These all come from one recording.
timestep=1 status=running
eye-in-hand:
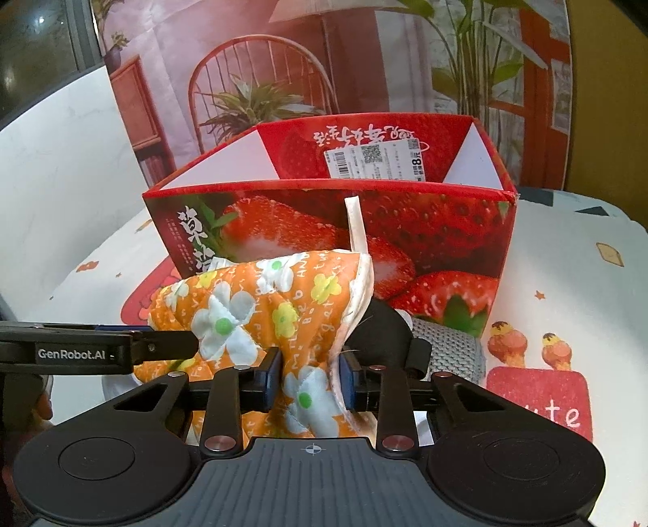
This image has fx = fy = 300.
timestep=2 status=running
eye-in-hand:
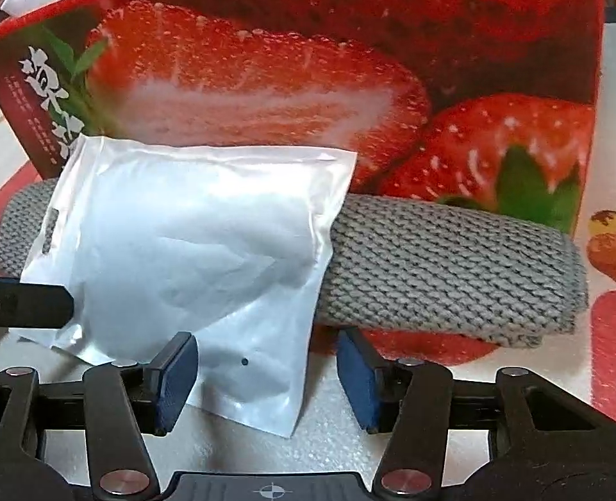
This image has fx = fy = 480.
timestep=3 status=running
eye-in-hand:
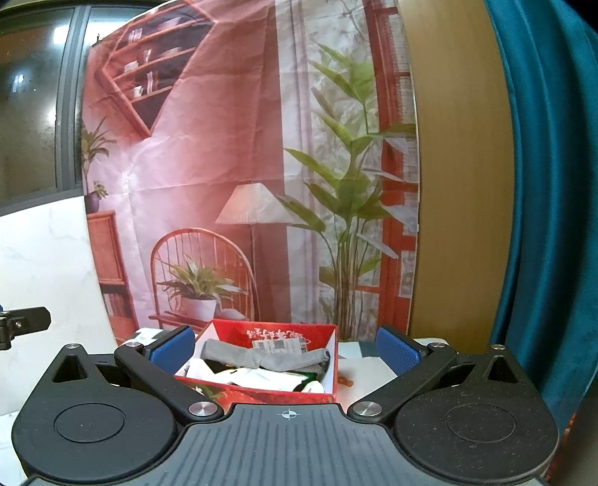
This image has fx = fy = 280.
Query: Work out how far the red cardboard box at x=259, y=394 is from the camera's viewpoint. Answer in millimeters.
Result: 427 millimetres.
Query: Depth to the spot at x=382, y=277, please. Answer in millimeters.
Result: 823 millimetres.
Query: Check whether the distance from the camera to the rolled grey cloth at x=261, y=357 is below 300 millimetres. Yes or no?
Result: No.
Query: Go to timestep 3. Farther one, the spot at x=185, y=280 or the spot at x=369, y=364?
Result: The spot at x=185, y=280.
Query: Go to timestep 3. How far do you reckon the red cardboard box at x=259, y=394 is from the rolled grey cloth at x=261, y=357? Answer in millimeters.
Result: 157 millimetres.
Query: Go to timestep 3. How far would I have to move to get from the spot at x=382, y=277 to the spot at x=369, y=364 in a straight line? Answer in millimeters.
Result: 279 millimetres.
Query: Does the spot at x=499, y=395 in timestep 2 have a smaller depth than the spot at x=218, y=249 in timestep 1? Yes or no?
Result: Yes.
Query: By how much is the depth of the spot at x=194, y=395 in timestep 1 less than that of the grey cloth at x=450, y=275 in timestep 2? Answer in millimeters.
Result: 74 millimetres.
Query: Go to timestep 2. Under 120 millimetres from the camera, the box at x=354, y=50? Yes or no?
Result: No.
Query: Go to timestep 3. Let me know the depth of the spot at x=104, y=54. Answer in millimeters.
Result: 738 millimetres.
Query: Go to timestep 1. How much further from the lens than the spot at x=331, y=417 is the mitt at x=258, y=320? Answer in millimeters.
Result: 39 millimetres.
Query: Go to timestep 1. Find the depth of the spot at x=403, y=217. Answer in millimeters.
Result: 173 millimetres.
